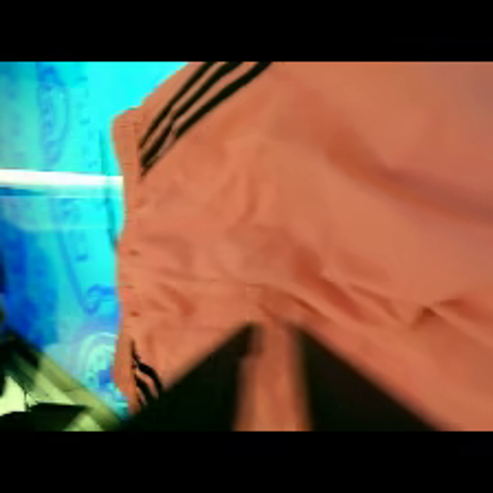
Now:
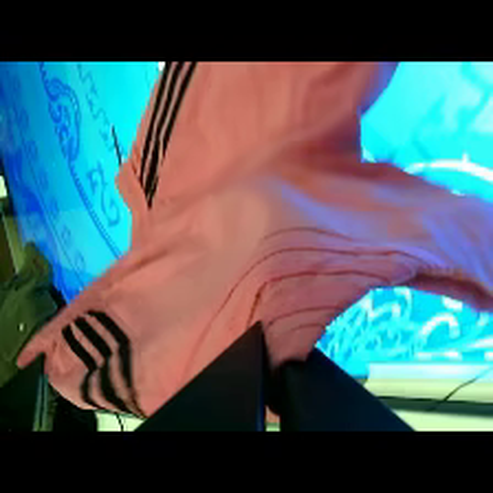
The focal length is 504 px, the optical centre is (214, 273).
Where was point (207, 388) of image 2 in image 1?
on the gripper
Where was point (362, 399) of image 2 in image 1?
on the gripper
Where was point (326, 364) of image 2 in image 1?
on the gripper
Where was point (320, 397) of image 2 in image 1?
on the gripper
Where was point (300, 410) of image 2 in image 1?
on the gripper
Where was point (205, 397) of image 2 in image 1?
on the gripper
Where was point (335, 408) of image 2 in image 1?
on the gripper
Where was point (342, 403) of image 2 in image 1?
on the gripper
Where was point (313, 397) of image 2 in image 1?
on the gripper
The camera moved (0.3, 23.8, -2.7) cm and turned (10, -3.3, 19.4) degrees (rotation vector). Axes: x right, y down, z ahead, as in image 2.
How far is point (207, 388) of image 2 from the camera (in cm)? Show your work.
Same point in image 1: it moves with the camera, so can't triangulate
Depth ~ 12.1 cm
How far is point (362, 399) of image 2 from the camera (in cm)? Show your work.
Same point in image 1: it moves with the camera, so can't triangulate
Depth ~ 11.2 cm
